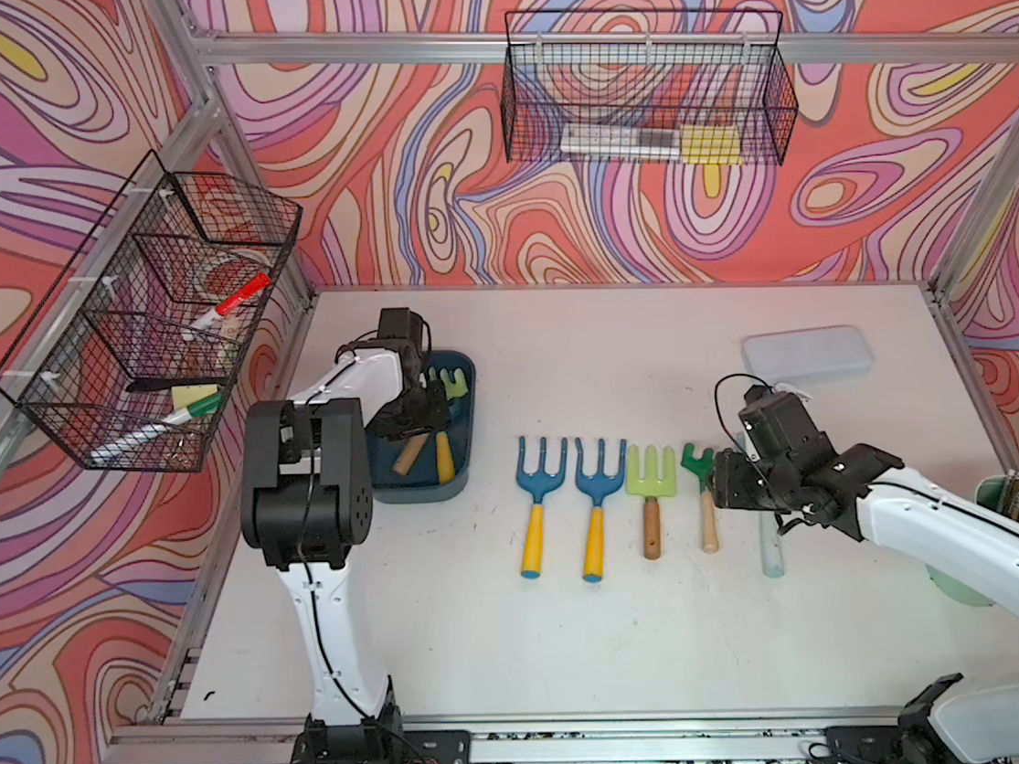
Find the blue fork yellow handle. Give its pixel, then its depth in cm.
(598, 484), 97.7 cm
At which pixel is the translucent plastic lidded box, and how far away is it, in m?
(801, 353), 1.106 m
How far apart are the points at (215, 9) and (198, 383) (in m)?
0.51
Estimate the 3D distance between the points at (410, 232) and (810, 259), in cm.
72.5
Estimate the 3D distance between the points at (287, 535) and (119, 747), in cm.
48.8
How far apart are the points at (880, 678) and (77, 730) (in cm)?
91.7
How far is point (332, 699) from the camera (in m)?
0.63
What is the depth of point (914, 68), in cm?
96.0
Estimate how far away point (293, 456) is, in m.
0.60
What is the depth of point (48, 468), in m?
0.70
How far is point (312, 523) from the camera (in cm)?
55.2
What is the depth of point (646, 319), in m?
1.26
